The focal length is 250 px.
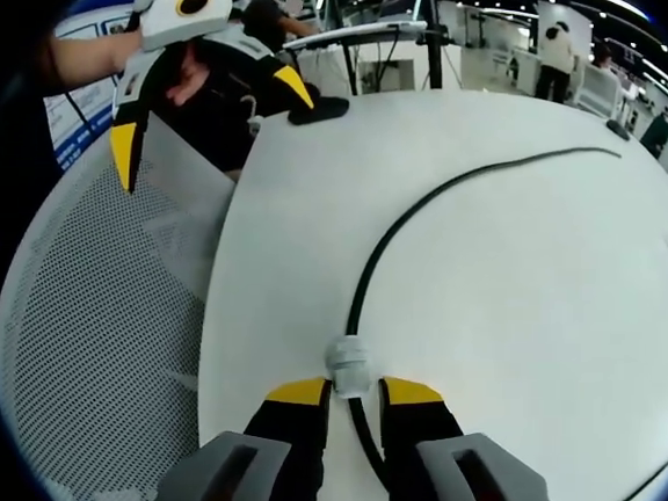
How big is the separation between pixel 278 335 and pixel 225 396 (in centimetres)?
5.5

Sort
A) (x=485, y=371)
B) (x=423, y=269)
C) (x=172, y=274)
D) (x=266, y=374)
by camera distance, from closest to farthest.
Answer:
(x=485, y=371) → (x=266, y=374) → (x=423, y=269) → (x=172, y=274)

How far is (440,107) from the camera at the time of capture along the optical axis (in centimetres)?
32.4

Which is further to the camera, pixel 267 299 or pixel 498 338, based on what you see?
pixel 267 299

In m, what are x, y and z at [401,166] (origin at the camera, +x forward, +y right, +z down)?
(0.230, 0.067, -0.085)

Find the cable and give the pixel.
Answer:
[379,252]

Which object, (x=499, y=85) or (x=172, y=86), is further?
(x=499, y=85)

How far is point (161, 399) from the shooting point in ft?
0.42

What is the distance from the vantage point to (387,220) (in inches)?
7.36

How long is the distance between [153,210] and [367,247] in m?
0.20

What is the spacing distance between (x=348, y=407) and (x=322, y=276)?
8.7 centimetres

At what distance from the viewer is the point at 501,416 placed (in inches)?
3.37

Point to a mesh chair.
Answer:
(101, 321)

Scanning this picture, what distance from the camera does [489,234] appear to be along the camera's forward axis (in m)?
0.16

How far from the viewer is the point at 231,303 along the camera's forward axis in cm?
16.8

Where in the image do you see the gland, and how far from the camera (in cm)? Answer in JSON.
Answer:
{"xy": [350, 367], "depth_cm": 11.1}

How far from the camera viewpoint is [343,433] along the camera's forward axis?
0.10 meters

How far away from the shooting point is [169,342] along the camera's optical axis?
0.528 feet

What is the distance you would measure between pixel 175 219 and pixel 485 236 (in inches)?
10.88

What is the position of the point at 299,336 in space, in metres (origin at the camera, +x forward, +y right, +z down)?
(0.143, -0.021, 0.053)
